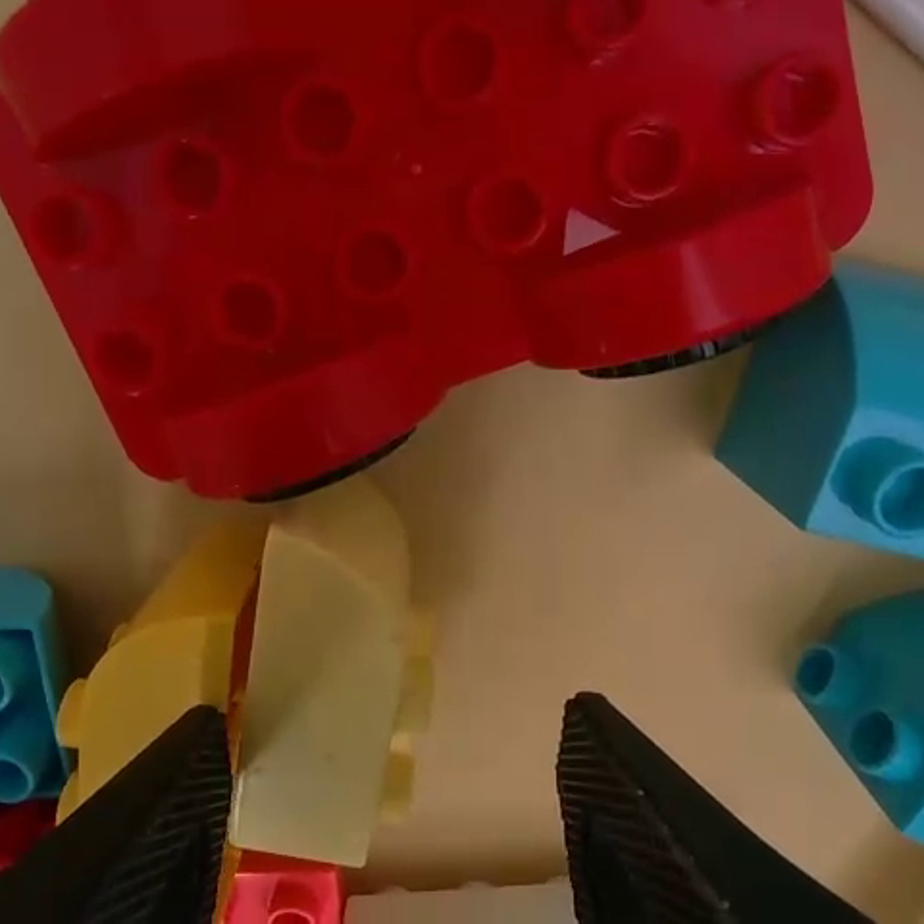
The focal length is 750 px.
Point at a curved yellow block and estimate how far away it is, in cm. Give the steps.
Position in the image: (341, 668)
Edge pixels: (314, 859), (366, 481)
Size in the image = √((366 - 314)² + (859 - 481)²) = 382 px
Real size ≈ 5.3 cm
Depth = focal length · real size / size in the image = 750 · 5.3 / 382 = 10.4 cm
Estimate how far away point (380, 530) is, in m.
0.10
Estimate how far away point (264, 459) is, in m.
0.09
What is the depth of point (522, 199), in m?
0.08
